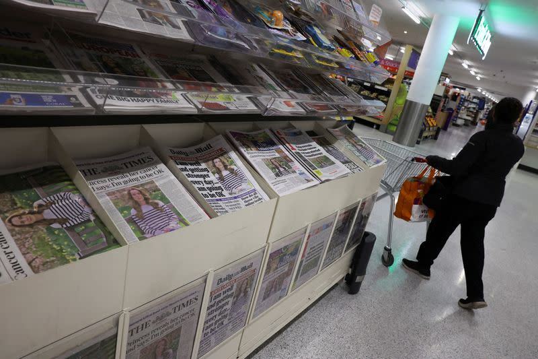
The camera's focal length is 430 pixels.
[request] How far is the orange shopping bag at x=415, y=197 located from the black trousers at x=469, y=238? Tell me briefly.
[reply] Roughly 0.48m in a straight line.
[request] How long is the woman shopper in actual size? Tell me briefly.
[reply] About 1.49m.
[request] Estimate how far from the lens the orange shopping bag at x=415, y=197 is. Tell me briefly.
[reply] Close to 3.28m.
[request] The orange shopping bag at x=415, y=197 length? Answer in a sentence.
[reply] My estimate is 0.44m.
